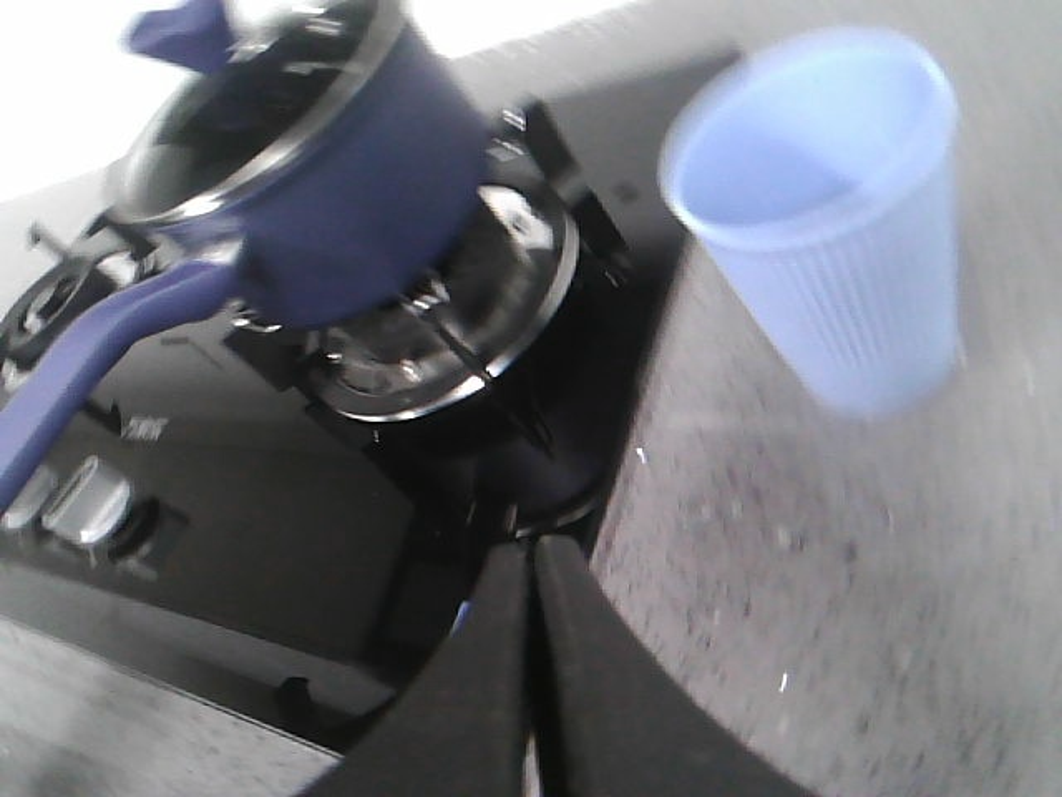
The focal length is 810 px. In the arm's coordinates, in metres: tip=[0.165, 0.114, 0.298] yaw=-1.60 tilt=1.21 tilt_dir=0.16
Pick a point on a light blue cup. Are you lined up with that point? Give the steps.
Light blue cup: pixel (805, 166)
Going straight down, the gripper lands: below the image
Error right in the image ≈ 0.067 m
Error up in the image ≈ 0.191 m
Image right, in the arm's axes = (cos(yaw), sin(yaw)) = (cos(-1.60), sin(-1.60)) = (-0.029, -1.000)
Image up, in the arm's axes = (-sin(yaw), cos(yaw)) = (1.000, -0.029)
Move = error right × image right + error up × image up = 0.067 × (-0.029, -1.000) + 0.191 × (1.000, -0.029) = (0.189, -0.073) m
Target = tip + move = (0.165, 0.114) + (0.189, -0.073) = (0.354, 0.041) m
Distance to move = √(0.189² + (-0.073)²) = 0.203 m
Lined up (within 0.02 m)? 0.203 ≥ 0.02, so no
